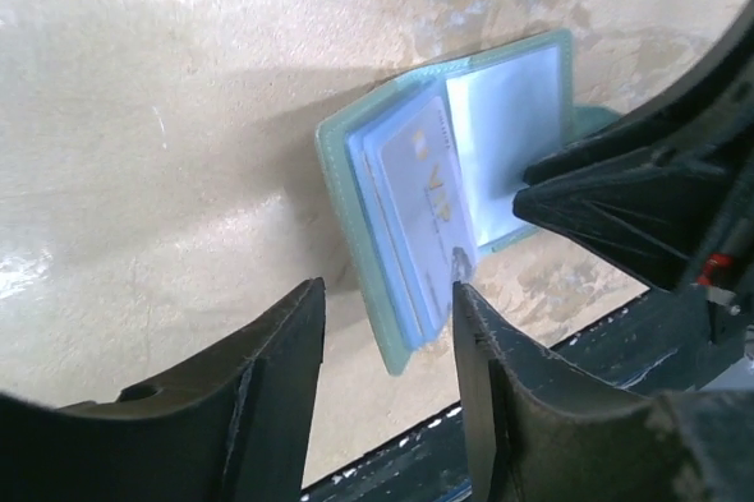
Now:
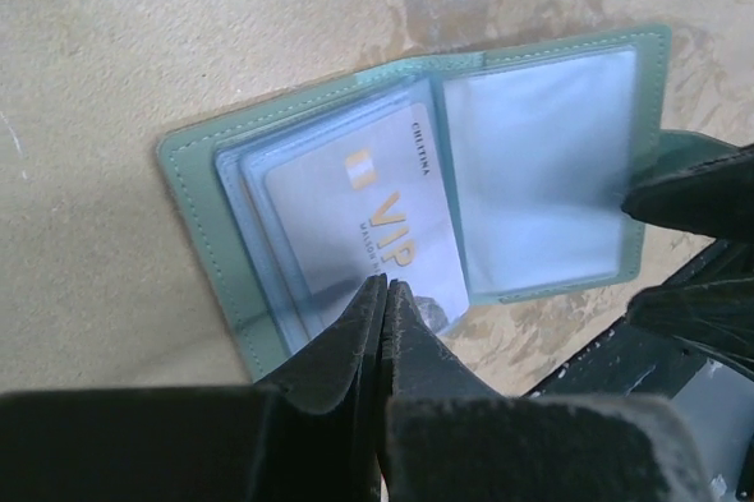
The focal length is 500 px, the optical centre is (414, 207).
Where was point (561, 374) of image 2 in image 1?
[573, 342]
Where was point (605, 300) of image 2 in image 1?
[615, 280]
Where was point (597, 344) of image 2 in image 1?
[610, 319]
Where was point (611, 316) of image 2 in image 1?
[624, 295]
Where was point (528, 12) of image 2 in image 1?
[518, 31]
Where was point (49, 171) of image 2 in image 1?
[178, 144]
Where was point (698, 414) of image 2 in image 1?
hidden
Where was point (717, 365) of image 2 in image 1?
out of view
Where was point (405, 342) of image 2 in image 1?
on the gripper
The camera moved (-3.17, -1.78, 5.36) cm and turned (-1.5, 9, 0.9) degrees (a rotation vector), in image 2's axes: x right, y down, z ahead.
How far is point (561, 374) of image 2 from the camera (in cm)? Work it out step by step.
In image 1: (573, 342)
Lens distortion: small
Corrected for the turn = (573, 342) rotated by (1.5, -9, -0.9) degrees = (491, 322)
Disparity in x = 491 - 561 = -70 px
Pixels from centre = 491 - 414 = 77 px
Depth = (focal length · move right - pixels from centre · move ahead) / disparity = (500 · (-3.17) - 77 · 5.36) / (-70) = (-1585 - 412.72) / (-70) = -1997.72 / (-70) = 28.5 cm
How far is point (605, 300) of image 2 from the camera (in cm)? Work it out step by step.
In image 1: (615, 280)
Lens distortion: small
Corrected for the turn = (615, 280) rotated by (1.5, -9, -0.9) degrees = (529, 261)
Disparity in x = 529 - 605 = -76 px
Pixels from centre = 529 - 414 = 115 px
Depth = (focal length · move right - pixels from centre · move ahead) / disparity = (500 · (-3.17) - 115 · 5.36) / (-76) = (-1585 - 616.4) / (-76) = -2201.4 / (-76) = 29.0 cm
